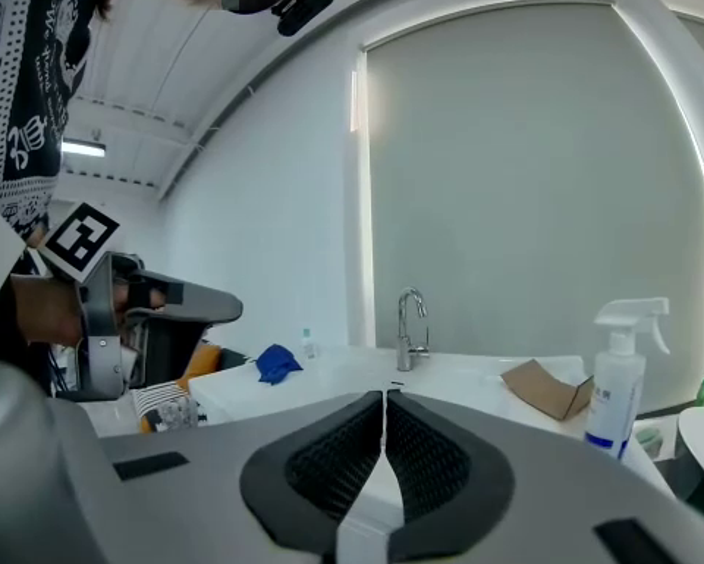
(1) Does the gap between the lens and the spot at pixel (254, 304) exceed 2 m?
Solution: no
(2) Does the gap between the lens and the spot at pixel (298, 182) exceed 1.6 m?
Solution: no
(3) Does the gap between the lens and the spot at pixel (357, 315) exceed 0.7 m?
Solution: yes
(4) Does the gap between the lens and the spot at pixel (285, 397) exceed 0.35 m?
Solution: yes
(5) Does the gap between the lens and the spot at pixel (225, 300) exceed 0.3 m?
Solution: no
